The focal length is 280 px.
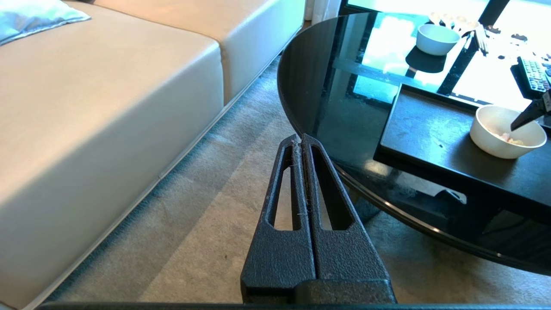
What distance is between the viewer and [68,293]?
2.450 feet

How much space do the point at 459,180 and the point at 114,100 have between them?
0.708 m

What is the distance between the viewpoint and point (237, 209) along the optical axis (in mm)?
953

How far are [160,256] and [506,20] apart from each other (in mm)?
2246

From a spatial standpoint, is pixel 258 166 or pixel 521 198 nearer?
pixel 521 198

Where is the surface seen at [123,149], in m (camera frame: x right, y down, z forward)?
(-0.345, -0.028, 0.652)

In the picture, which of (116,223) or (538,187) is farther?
(116,223)

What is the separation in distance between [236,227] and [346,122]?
0.505m

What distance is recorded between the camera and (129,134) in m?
0.650

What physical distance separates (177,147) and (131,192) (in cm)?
19.8

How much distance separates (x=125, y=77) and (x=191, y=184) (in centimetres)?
43.8

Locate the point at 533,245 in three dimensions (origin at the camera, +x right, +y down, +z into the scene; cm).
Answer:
(39.2, 12.6, 42.7)

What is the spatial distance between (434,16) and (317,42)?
534mm

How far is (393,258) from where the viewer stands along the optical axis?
84.7 cm

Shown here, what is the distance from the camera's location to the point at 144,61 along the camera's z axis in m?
0.740

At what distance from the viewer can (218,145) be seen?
1150 mm

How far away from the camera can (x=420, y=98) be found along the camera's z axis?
65.3cm

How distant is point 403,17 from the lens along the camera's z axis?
1006 mm

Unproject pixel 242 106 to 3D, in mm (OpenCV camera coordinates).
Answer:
(-146, -257, 1320)

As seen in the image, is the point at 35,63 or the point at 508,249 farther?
the point at 35,63

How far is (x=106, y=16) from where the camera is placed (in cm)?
92.5

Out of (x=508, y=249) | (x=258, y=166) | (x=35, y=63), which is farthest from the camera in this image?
(x=258, y=166)

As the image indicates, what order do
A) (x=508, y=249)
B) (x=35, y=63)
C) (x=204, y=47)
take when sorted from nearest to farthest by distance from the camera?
1. (x=508, y=249)
2. (x=35, y=63)
3. (x=204, y=47)
